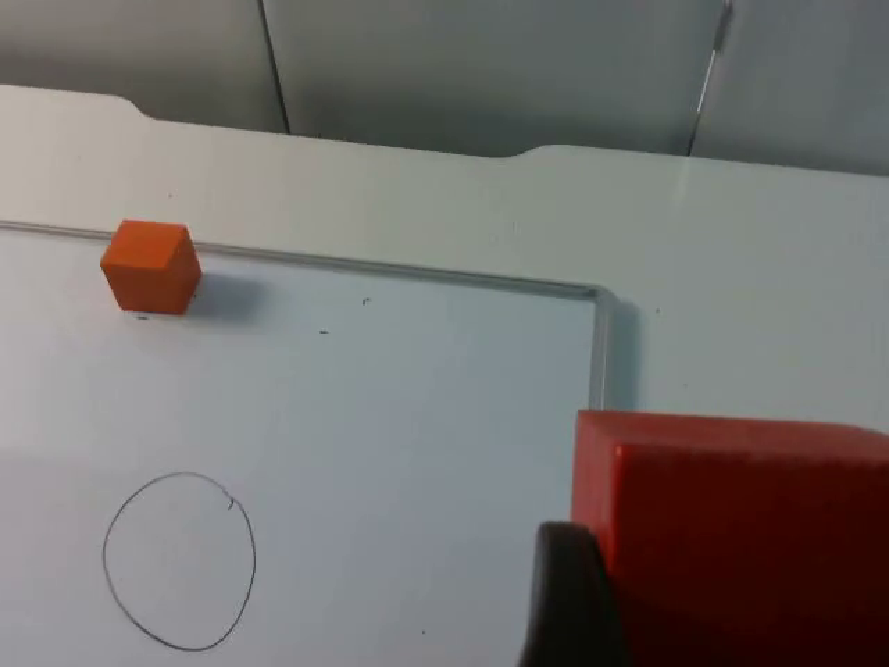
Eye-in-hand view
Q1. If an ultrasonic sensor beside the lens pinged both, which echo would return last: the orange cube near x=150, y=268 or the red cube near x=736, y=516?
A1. the orange cube

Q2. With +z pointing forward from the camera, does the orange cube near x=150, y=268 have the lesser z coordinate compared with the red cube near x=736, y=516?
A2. no

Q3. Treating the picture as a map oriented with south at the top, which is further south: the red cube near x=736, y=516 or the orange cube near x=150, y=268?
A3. the orange cube

